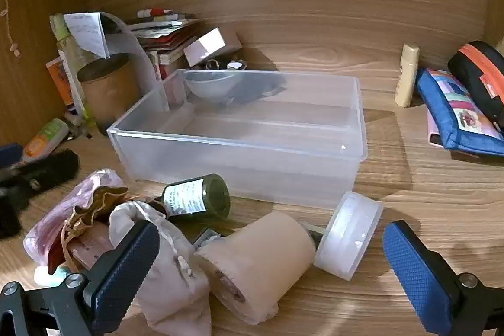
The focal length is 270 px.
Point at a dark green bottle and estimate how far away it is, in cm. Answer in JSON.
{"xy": [199, 196], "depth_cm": 21.2}
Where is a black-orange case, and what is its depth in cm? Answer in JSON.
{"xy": [489, 86], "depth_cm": 24.4}
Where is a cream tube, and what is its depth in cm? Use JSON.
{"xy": [407, 75], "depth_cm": 36.4}
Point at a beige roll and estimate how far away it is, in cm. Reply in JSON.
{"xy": [261, 264], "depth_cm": 15.4}
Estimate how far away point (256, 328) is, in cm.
16.4
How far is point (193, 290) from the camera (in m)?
0.143
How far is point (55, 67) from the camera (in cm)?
37.3
